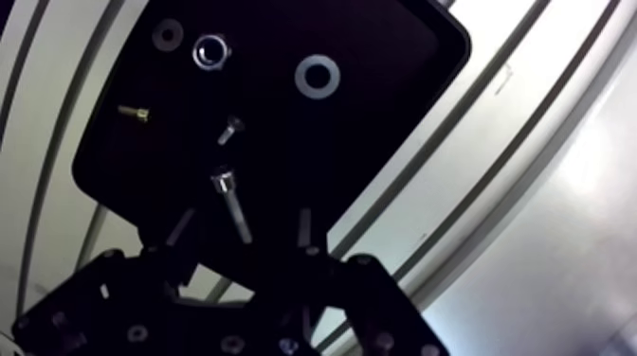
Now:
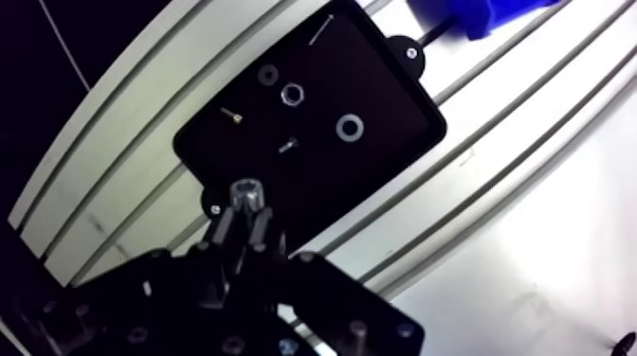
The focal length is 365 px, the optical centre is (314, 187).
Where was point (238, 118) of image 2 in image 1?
[144, 114]
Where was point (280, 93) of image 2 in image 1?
[191, 56]
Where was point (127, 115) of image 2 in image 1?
[19, 156]
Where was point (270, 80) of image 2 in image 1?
[172, 41]
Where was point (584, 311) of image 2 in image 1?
out of view
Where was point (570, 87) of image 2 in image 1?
out of view
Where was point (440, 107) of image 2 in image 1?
[450, 11]
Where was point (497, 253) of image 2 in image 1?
[563, 202]
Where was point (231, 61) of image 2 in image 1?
[114, 33]
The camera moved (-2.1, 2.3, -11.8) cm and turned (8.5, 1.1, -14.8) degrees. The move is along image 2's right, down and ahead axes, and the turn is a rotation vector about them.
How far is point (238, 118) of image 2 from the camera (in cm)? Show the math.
Match in image 1: (144, 114)
Lens distortion: too large to triangulate
Depth by eye ≈ 29.8 cm
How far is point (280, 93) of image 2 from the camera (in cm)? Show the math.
Match in image 1: (191, 56)
Lens distortion: too large to triangulate
Depth by eye ≈ 30.1 cm
